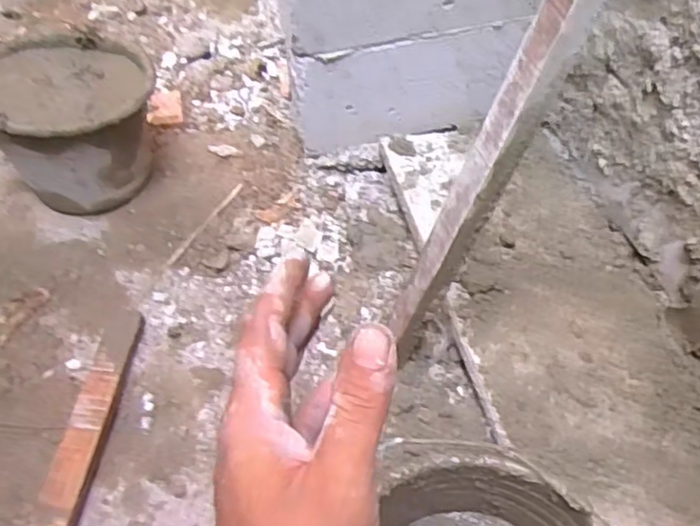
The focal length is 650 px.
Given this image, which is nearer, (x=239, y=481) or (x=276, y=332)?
(x=239, y=481)

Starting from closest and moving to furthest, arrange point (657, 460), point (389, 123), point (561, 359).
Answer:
1. point (657, 460)
2. point (561, 359)
3. point (389, 123)

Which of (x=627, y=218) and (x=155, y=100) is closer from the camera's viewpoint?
(x=627, y=218)

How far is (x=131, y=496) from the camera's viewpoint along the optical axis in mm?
827

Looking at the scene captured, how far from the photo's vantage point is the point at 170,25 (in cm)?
133.1

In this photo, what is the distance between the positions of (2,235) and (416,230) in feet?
2.121

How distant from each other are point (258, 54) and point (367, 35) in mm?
384

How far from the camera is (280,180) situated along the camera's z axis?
1.097 metres

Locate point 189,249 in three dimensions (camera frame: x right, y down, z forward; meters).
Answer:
(-0.255, -0.022, 1.038)

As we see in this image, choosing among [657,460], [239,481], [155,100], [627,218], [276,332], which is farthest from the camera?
[155,100]

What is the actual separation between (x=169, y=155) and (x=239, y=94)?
0.192 meters

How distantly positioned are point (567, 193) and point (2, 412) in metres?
0.911

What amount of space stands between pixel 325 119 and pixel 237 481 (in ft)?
2.806

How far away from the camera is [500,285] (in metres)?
0.925

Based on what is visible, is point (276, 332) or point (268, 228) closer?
point (276, 332)

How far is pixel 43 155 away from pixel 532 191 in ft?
2.405

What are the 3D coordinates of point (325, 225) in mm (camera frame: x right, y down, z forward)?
(-39, -61, 1062)

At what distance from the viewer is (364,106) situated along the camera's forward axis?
1.043m

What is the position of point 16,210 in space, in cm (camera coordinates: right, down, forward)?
(-53.5, -8.4, 105.4)

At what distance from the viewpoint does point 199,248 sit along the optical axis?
1.039m

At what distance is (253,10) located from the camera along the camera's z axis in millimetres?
1349

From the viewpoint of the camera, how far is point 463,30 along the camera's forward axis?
39.19 inches

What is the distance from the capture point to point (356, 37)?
0.950m
